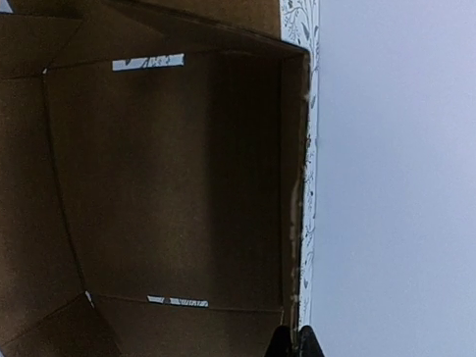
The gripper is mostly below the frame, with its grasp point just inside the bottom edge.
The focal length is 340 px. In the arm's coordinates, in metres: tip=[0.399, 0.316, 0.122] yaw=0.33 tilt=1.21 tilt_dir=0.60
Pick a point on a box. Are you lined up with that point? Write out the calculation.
Box: pixel (142, 188)
Where the gripper would land if it went straight down: (95, 275)
Gap right in the picture ~ 0.010 m
Gap up in the picture ~ 0.041 m
Picture right, in the arm's axes = (cos(yaw), sin(yaw)) = (cos(0.33), sin(0.33)) = (0.946, 0.324)
Picture up, in the arm's axes = (-sin(yaw), cos(yaw)) = (-0.324, 0.946)
Move = gap right * picture right + gap up * picture up = 0.010 * (0.946, 0.324) + 0.041 * (-0.324, 0.946) = (-0.004, 0.042) m
Goal = tip + move = (0.399, 0.316) + (-0.004, 0.042) = (0.395, 0.358) m
Distance to move = sqrt((-0.004)**2 + 0.042**2) = 0.042 m
Lined up (within 0.02 m)? 0.042 >= 0.02, so no
